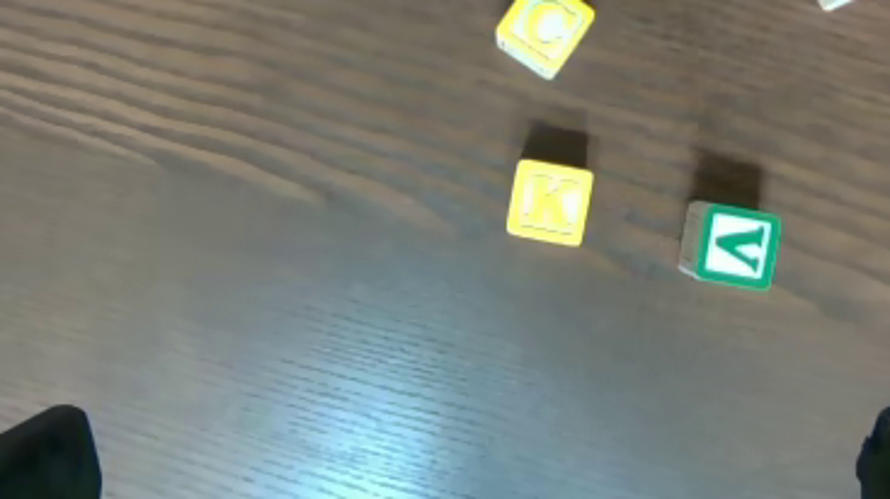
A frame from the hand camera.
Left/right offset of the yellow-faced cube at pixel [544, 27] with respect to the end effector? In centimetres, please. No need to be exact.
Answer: 3 cm to the right.
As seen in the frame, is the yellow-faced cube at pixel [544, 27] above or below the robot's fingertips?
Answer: Above.
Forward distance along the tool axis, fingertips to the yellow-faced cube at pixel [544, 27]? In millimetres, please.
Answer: 235 mm.
